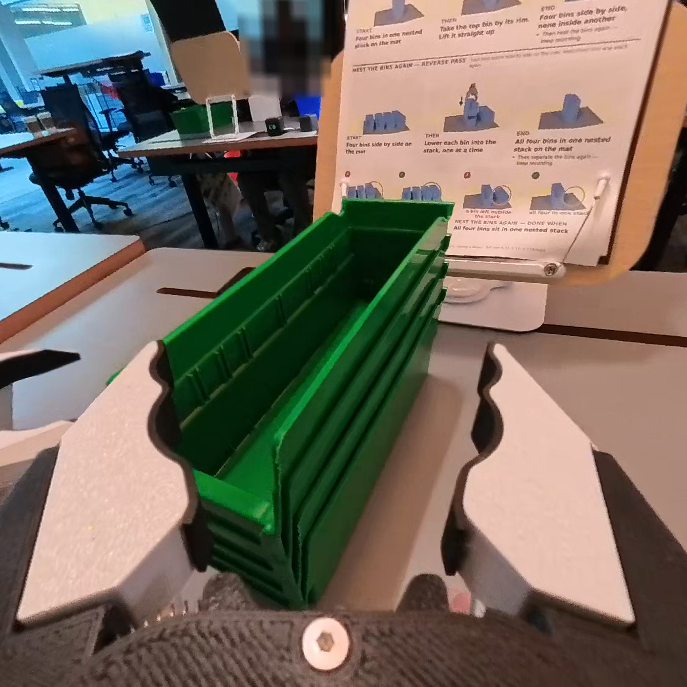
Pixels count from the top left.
Estimate the distance between the camera and the sheet near (491, 93).
a. 408 millimeters
b. 130 millimeters
c. 230 millimeters

a

Range to the spot at pixel (307, 456)?
a. 296 millimeters
b. 179 millimeters

b

Tell me how far into the scene the spot at pixel (268, 529) sits, measured from the camera.
a. 633 millimeters
b. 263 millimeters
c. 169 millimeters
d. 408 millimeters

c

I want to know how far the spot at pixel (573, 456) is from the camera.
a. 83 millimeters
b. 121 millimeters

a

